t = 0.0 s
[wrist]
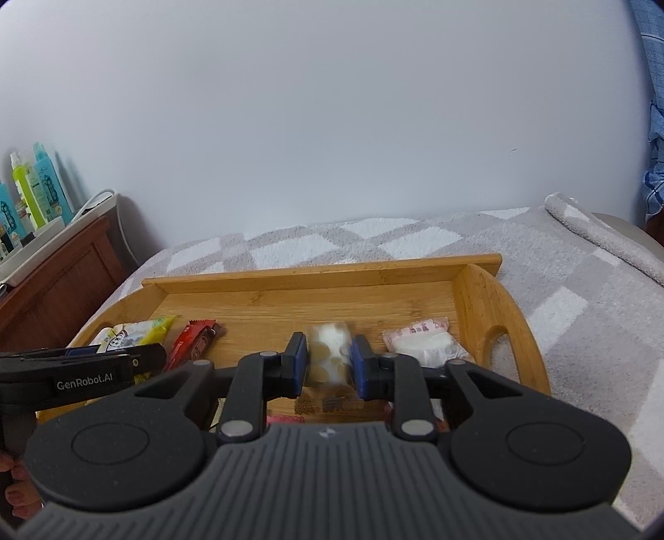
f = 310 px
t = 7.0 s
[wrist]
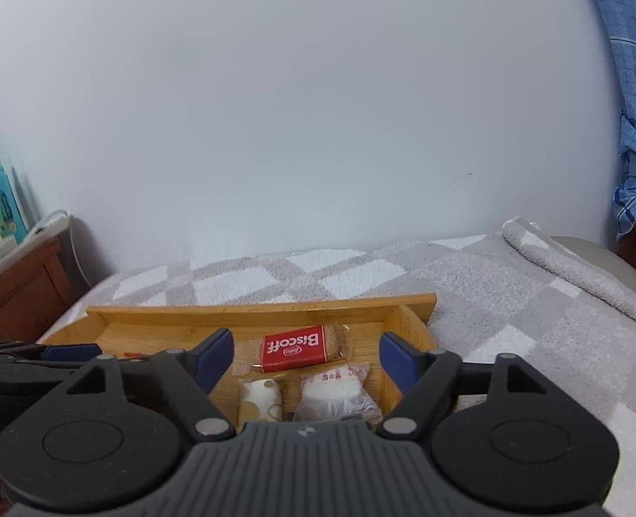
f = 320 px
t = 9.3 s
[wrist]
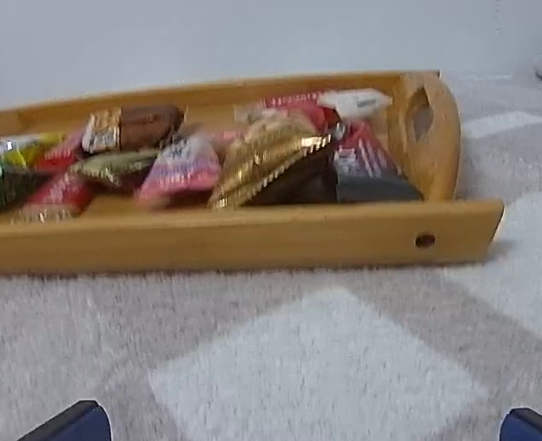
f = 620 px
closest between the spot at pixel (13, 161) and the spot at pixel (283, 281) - the spot at pixel (283, 281)
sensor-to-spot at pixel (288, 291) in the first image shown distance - 27.4 centimeters
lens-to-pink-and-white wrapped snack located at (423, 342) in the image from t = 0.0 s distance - 16.0 centimeters
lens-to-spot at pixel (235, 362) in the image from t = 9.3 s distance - 21.9 centimeters
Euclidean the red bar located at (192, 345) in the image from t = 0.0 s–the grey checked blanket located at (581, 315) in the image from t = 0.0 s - 30.4 centimeters
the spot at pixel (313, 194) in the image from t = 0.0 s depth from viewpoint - 45.6 centimeters
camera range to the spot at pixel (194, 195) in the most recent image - 31.7 centimeters
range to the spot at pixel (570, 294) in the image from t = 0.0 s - 20.1 centimeters
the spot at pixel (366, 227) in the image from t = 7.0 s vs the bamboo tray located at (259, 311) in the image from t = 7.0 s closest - the bamboo tray located at (259, 311) in the image from t = 7.0 s
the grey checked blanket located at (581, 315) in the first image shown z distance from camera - 17.9 centimeters
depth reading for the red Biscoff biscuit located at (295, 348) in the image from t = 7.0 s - 22.4 centimeters
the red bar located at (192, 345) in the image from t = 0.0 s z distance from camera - 21.7 centimeters
